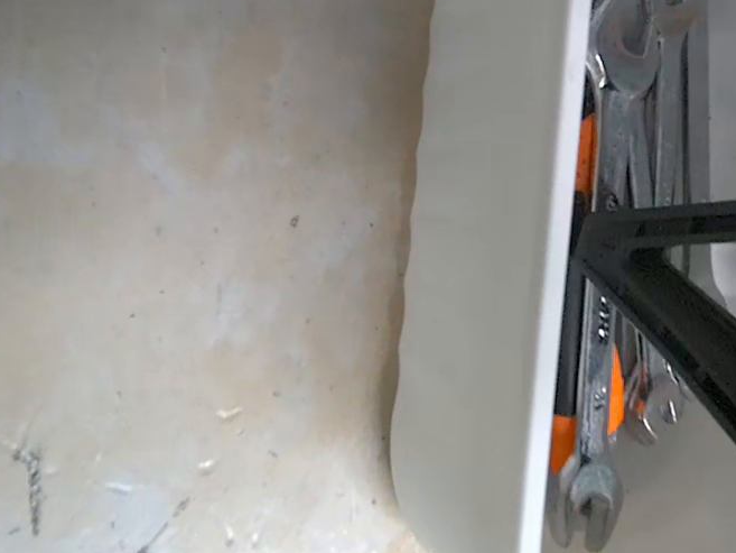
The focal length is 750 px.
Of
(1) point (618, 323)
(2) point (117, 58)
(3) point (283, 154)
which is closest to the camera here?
(2) point (117, 58)

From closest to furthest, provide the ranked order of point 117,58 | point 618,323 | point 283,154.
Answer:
point 117,58 → point 283,154 → point 618,323

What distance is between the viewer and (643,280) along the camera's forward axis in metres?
0.174

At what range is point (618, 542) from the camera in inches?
9.03

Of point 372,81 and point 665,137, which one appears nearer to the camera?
point 372,81

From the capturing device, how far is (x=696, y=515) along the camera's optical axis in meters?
0.235

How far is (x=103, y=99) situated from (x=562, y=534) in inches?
6.32

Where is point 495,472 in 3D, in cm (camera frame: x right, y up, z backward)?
(2.6, -3.5, -14.9)

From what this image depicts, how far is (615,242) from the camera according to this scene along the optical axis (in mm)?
177

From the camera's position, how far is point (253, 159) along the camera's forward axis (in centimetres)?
17.4

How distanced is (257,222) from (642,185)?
12.3 centimetres

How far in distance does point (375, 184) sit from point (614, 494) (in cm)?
11.4

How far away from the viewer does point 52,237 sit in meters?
0.156

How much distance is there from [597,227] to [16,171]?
0.127 m

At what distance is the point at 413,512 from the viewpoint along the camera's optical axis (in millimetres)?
186

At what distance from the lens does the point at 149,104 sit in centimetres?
16.1

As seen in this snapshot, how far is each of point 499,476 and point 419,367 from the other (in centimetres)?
4.1

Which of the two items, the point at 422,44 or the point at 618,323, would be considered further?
the point at 618,323

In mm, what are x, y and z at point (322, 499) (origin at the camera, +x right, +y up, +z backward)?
(-10, -50, -195)

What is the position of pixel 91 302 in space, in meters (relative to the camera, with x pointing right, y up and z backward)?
(-0.054, -0.004, -0.161)

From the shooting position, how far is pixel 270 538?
7.47 inches

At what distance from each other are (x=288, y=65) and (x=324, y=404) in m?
0.077

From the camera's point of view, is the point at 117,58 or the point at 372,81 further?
the point at 372,81
